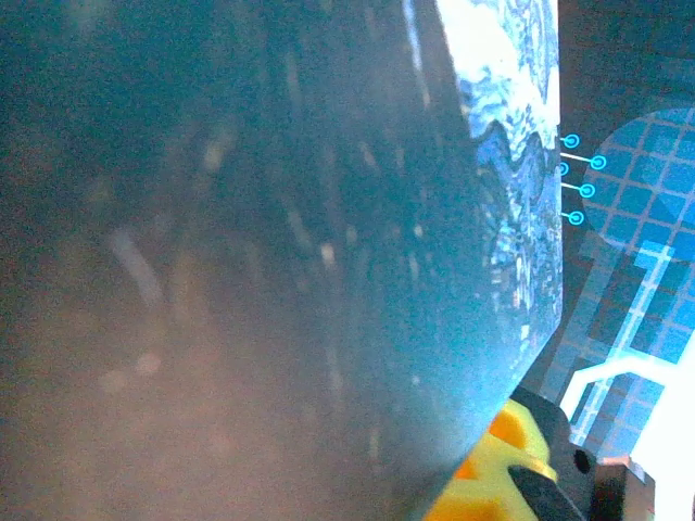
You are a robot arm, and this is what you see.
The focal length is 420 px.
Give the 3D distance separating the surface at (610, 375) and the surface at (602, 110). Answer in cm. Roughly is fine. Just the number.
34
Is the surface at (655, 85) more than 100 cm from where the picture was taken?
No
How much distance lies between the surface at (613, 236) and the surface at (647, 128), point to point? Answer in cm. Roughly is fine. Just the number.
13
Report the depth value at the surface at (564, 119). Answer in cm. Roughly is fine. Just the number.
55
